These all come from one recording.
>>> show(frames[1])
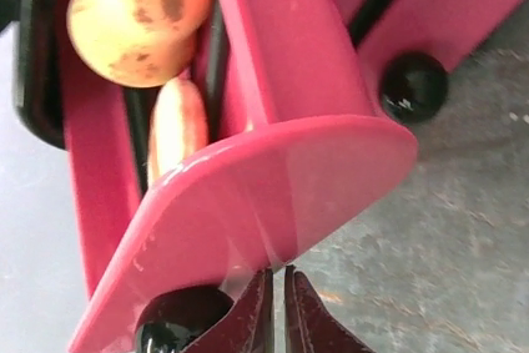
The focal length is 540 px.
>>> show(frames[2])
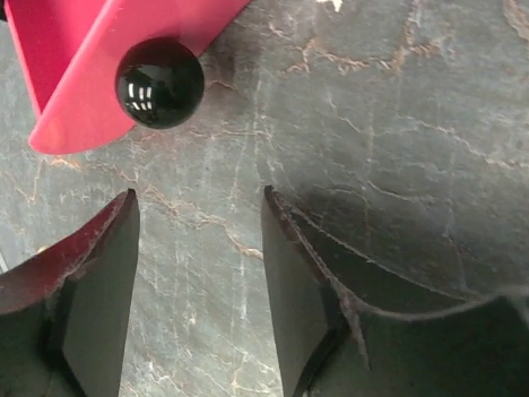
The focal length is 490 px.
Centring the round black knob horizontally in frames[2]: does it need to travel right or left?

right

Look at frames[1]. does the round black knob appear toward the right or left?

right

